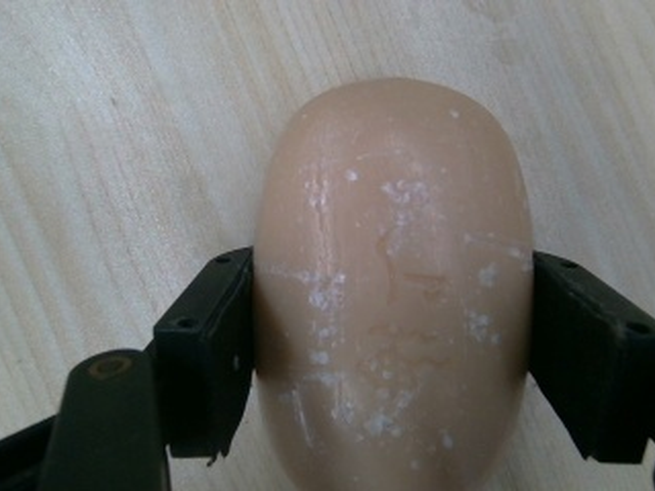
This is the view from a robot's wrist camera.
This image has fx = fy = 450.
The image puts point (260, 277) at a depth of 7.8cm.
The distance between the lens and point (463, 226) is 7.0cm.
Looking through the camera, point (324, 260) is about 7.0cm away.
